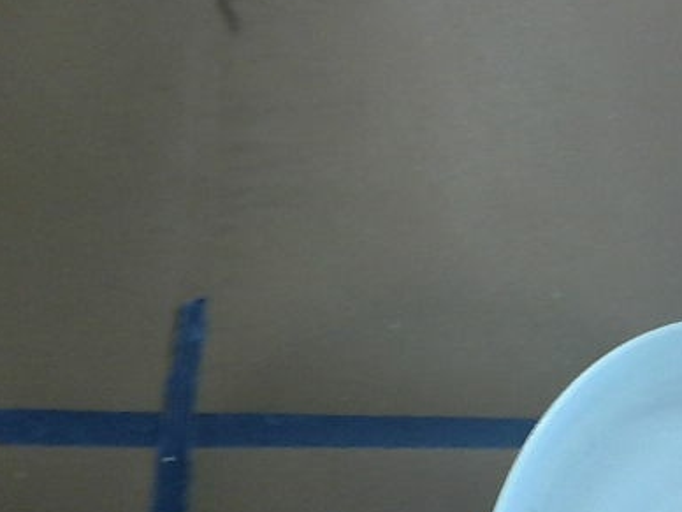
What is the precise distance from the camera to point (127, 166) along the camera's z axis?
0.892ft

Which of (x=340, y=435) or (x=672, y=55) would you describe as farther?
(x=672, y=55)

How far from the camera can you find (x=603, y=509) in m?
0.199

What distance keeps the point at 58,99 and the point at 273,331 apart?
10.5 centimetres

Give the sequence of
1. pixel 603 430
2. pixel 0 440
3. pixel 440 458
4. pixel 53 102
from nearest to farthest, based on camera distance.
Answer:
pixel 603 430
pixel 0 440
pixel 440 458
pixel 53 102

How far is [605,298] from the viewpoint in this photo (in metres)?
0.292

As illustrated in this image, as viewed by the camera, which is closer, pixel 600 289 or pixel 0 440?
pixel 0 440

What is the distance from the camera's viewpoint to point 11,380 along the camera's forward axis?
0.232 m

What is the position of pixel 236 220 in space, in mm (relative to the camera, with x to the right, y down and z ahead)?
(-34, -11, 271)

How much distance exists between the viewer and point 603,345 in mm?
283

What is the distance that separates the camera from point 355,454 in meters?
0.242

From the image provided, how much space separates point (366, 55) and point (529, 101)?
2.71 inches

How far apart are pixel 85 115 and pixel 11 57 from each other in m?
0.032

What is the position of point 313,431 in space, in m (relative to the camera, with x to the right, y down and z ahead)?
(-0.008, 0.052, 0.243)

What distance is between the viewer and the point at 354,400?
251mm

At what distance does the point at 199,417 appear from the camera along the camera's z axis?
0.237 metres

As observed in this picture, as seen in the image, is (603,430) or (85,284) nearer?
(603,430)

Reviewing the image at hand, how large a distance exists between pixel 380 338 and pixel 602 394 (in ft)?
0.271

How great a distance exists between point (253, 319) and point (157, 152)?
0.067 m

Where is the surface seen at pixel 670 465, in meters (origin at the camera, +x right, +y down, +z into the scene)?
(0.086, 0.055, 0.207)

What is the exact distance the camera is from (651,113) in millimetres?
341

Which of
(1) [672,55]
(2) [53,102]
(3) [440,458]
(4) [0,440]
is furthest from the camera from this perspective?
(1) [672,55]
